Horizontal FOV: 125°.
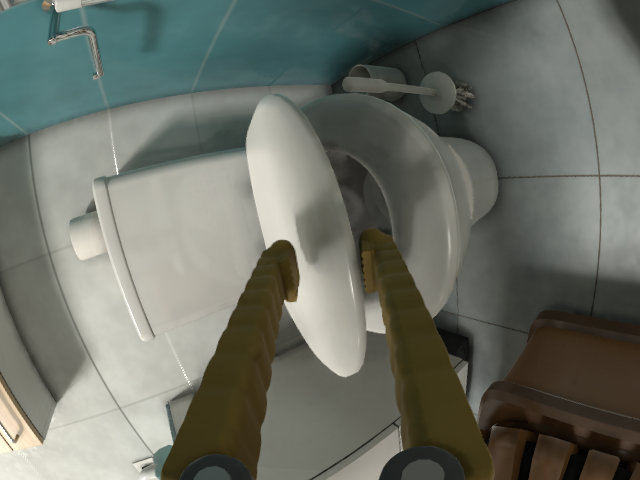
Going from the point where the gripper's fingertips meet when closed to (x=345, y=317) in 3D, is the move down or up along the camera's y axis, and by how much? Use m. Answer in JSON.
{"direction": "down", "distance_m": 0.043}

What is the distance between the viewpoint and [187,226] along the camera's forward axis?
58.7cm

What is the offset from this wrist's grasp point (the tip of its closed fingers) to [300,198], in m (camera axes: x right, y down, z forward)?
(-0.023, -0.050, -0.001)

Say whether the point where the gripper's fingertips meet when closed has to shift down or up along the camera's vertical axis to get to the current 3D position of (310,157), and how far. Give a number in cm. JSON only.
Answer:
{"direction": "up", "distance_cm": 7.6}

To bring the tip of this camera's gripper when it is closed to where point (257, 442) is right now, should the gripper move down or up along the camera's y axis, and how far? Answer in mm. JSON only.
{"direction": "down", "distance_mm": 52}

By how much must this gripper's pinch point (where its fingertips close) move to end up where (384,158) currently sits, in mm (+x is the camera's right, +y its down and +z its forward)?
(66, -108, 82)

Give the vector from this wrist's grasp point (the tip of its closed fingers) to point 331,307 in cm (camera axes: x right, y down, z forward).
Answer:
(0.2, 3.8, 0.0)

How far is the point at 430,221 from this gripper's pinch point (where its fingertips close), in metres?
0.126

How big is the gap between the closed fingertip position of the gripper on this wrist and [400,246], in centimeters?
13.6

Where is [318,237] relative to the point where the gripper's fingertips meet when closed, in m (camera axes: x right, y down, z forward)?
(-0.008, -0.018, -0.017)

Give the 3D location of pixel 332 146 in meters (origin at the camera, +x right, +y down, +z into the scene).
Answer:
(0.017, -0.129, 0.390)

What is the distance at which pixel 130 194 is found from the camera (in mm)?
512

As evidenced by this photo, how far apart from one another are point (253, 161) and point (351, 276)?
317 millimetres

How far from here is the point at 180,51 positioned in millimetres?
466

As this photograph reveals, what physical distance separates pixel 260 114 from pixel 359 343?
0.873 feet

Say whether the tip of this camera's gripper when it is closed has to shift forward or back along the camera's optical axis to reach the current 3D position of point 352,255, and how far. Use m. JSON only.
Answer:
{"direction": "back", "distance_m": 0.033}

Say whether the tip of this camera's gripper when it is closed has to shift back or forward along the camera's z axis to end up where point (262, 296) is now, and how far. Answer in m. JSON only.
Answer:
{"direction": "back", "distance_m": 0.083}

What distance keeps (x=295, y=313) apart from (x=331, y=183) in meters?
0.290

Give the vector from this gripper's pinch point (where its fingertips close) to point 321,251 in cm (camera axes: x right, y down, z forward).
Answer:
(-0.6, -0.8, -1.5)

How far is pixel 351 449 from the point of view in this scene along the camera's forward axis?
0.503 metres
